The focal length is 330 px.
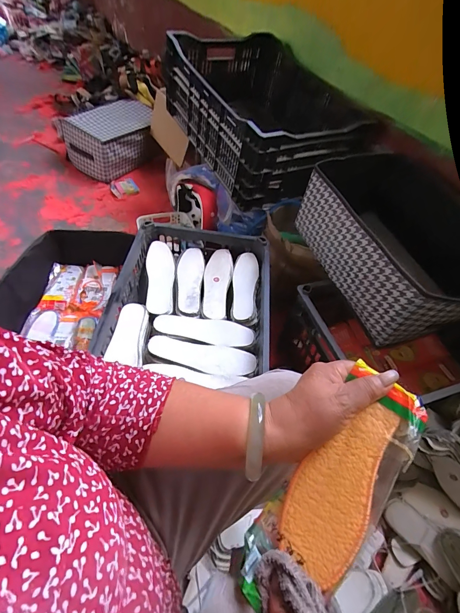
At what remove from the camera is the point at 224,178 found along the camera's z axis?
101.9cm

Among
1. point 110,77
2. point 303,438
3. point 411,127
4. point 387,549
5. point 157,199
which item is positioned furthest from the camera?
point 110,77

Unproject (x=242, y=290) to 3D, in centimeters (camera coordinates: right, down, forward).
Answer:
(3.0, -3.9, 82.8)

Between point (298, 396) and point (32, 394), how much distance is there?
8.12 inches

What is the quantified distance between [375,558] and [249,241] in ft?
2.534

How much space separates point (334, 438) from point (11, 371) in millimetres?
259

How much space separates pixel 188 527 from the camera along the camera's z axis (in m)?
0.369

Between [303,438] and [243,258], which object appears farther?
[243,258]

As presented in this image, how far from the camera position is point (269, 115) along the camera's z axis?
51.98 inches

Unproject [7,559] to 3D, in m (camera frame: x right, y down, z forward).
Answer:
(-0.102, 0.116, 0.150)

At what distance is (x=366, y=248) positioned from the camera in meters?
0.665

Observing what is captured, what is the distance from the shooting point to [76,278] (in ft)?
3.351

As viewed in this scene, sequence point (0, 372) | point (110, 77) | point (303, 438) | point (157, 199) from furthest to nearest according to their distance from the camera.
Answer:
point (110, 77), point (157, 199), point (303, 438), point (0, 372)

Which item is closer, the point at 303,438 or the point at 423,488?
the point at 303,438

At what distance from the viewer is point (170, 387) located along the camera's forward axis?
0.312 m

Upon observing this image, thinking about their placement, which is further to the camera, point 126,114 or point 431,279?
point 126,114

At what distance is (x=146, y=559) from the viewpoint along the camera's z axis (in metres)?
0.260

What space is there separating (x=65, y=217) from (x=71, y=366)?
1221 millimetres

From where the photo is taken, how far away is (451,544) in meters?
0.654

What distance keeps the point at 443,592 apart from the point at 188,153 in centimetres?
143.7

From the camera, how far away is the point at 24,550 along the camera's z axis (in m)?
0.158

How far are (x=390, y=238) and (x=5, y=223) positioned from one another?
1407 mm

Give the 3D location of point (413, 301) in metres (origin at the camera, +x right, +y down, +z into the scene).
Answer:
(0.334, -0.008, 0.596)
